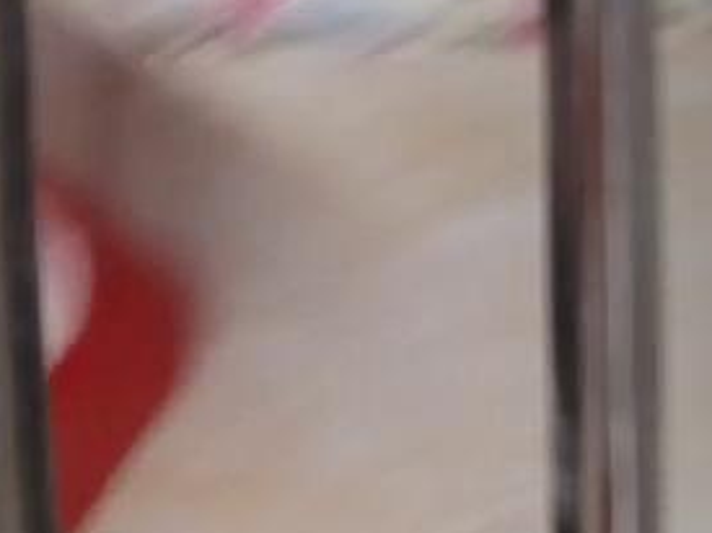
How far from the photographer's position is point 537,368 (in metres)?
0.269

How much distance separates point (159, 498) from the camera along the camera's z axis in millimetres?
281

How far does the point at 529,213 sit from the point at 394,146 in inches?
1.29

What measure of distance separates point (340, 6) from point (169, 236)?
63mm

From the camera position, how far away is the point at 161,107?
0.297 metres

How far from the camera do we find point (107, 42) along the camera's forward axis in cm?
30.3

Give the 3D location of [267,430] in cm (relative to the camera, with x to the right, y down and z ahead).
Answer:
(-1.9, 3.5, 27.8)

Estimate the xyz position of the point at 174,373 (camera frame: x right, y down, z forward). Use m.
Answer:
(-0.038, 0.022, 0.274)

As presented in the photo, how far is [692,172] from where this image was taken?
0.269 m

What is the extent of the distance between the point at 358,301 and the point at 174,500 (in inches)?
2.30

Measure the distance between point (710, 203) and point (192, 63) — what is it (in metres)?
0.118

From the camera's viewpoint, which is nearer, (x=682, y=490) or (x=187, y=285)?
(x=682, y=490)

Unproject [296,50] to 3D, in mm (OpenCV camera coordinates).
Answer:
(-13, -48, 290)

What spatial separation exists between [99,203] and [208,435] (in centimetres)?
5.9

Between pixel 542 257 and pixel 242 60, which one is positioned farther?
pixel 242 60

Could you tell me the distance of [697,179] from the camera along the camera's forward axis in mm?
269

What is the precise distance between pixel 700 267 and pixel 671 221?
11 mm

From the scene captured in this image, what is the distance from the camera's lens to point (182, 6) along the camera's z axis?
0.973 ft

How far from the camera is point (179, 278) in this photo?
0.286m

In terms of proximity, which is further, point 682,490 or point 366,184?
point 366,184

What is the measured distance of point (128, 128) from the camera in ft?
0.976
